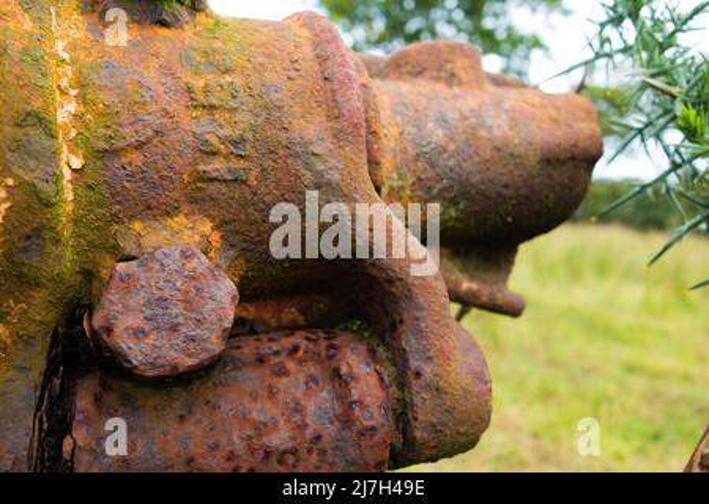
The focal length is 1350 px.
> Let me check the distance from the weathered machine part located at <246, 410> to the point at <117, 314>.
Around 38 millimeters, point to point.
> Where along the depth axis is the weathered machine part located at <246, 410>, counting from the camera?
297 millimeters from the camera.
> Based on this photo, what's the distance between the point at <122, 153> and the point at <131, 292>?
29 millimeters
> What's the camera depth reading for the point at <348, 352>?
Roughly 308 millimeters from the viewpoint.
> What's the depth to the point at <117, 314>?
Its depth is about 280 millimeters.
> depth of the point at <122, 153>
Around 284 millimeters.
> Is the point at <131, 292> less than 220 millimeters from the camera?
No
